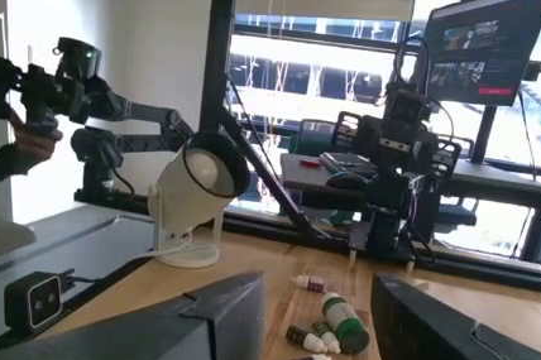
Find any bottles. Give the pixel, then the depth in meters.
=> <329, 325>, 0.489 m
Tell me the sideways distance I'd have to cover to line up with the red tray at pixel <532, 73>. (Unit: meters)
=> not in this picture
